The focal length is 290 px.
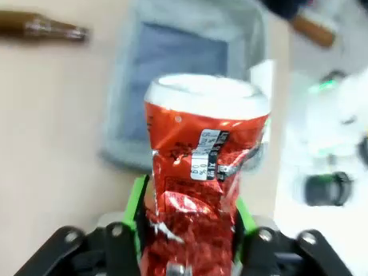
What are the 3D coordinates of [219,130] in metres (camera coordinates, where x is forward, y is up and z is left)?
(0.108, 0.003, -0.013)

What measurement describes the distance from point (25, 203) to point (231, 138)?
36.9 cm

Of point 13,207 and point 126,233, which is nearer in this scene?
point 126,233

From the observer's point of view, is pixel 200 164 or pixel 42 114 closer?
pixel 200 164

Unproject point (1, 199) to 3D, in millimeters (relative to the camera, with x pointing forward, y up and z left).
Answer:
(355, -91, 261)

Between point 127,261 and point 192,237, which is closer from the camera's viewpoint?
point 127,261

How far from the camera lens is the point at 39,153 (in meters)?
0.397

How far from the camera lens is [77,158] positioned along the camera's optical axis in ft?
1.368

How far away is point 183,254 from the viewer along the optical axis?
122 mm

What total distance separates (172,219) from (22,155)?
35.6 cm

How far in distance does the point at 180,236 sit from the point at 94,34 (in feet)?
1.506

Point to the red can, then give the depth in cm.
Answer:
[202, 147], 11.1 cm

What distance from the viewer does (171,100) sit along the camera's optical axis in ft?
0.355

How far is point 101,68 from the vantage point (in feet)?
1.549

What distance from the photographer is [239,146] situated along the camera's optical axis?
0.112m

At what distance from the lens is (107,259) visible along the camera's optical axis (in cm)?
8.9

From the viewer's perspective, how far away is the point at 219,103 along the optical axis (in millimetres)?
105

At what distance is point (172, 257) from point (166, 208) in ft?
0.080
